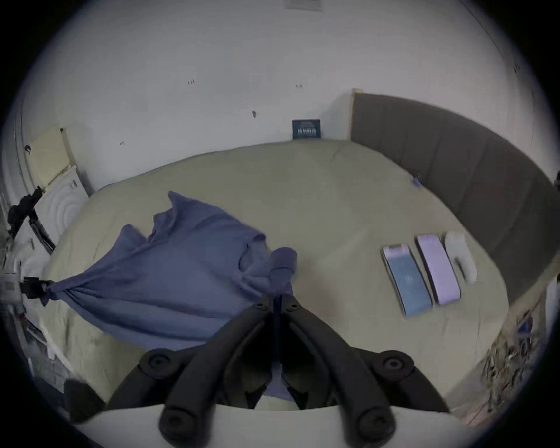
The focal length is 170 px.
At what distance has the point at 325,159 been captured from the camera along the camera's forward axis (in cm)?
58.0

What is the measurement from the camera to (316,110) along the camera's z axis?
828mm

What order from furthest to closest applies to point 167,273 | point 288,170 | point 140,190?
point 140,190 > point 288,170 > point 167,273

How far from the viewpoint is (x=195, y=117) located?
76.5cm

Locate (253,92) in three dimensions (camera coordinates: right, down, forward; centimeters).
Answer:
(-14.7, -73.3, 72.6)

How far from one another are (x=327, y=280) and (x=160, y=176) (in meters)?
0.962

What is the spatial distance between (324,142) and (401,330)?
82.0cm

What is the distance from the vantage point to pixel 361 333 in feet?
0.605

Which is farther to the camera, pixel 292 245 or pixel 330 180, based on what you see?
pixel 330 180

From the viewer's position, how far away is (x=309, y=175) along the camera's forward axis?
497 millimetres

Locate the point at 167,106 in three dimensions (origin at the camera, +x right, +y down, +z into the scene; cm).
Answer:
(-67.4, -70.6, 66.9)

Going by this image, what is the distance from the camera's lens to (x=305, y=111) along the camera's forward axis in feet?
2.724

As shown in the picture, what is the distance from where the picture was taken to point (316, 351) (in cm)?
5.4

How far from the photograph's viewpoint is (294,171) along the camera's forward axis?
0.532 meters

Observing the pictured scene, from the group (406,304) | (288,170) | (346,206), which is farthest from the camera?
(288,170)

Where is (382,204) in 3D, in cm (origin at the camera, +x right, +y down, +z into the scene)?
(25.3, -4.9, 35.7)

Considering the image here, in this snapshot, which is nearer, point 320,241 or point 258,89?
point 320,241

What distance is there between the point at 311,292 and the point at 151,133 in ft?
4.032

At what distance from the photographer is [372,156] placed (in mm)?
550

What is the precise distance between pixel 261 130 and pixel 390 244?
0.916m

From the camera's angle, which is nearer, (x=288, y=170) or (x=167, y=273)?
(x=167, y=273)

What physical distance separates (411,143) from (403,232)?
375mm

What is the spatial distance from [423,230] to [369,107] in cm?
66.6
